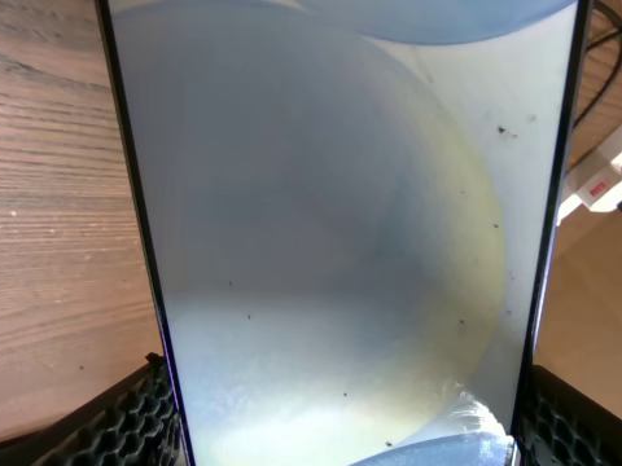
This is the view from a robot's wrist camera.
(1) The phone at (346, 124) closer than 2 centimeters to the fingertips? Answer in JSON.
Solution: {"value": false}
